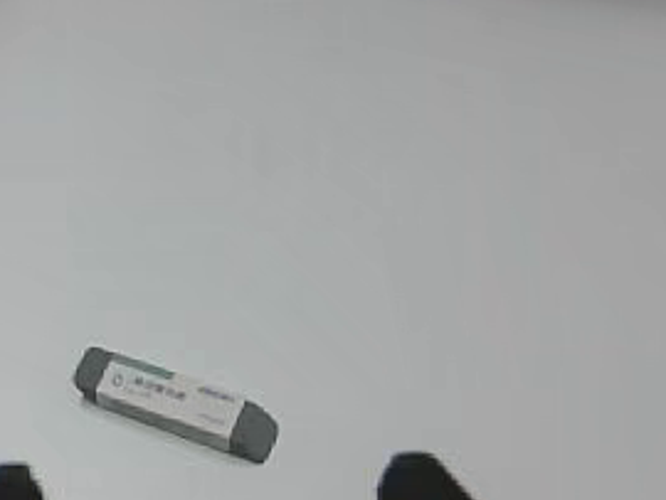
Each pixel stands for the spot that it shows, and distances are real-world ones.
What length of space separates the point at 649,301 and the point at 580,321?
0.083ft

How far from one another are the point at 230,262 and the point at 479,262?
3.24 inches

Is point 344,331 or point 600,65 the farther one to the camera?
point 600,65

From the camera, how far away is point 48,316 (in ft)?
1.23

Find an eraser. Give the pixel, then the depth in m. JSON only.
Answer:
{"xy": [178, 400], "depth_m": 0.353}

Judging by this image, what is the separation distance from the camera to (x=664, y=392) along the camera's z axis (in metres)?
0.38

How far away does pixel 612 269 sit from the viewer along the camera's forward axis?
0.41m

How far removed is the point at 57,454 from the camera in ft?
1.14

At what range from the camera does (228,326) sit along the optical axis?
38.0cm

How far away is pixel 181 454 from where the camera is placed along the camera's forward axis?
0.35 meters

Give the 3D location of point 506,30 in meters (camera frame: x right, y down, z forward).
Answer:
(0.066, -0.083, 0.474)

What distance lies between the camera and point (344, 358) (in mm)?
378

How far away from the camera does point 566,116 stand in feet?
1.47

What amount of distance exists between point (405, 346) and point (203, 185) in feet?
0.30

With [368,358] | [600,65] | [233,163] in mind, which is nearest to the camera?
[368,358]

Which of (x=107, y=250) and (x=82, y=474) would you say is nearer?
(x=82, y=474)

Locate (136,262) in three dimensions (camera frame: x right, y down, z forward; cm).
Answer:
(-6.4, 0.4, 39.1)

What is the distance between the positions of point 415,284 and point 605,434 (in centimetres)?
7.5
